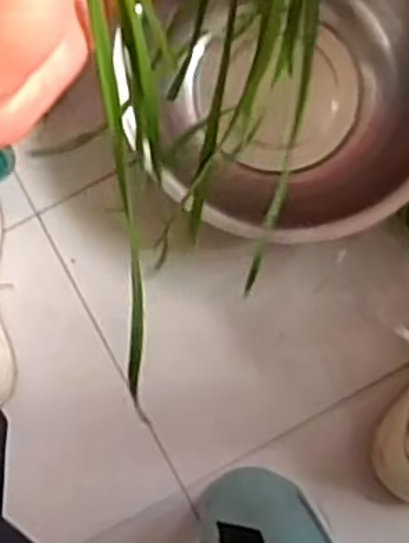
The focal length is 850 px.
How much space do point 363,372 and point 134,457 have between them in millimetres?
237

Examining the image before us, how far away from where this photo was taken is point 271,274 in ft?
2.738

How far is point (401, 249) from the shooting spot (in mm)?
779

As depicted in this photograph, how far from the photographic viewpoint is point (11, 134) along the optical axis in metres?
0.282

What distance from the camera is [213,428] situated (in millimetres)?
847

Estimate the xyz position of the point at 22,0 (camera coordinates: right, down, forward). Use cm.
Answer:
(-5.3, -7.9, 24.1)

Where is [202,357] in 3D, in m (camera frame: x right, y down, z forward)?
(-0.002, 0.084, 0.846)

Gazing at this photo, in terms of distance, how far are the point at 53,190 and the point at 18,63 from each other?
587 mm

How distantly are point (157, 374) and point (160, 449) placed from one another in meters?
0.073

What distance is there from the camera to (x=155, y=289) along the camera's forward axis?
0.831 m

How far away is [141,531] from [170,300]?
0.728 ft

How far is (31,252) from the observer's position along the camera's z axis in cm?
83.3

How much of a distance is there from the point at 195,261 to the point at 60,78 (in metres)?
0.550

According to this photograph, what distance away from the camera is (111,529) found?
0.826 m

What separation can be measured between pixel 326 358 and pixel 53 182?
1.047 feet

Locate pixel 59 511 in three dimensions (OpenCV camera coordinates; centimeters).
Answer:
(-13.8, 22.6, 81.6)

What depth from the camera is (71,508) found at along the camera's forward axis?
2.688ft

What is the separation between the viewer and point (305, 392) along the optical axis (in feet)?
2.764
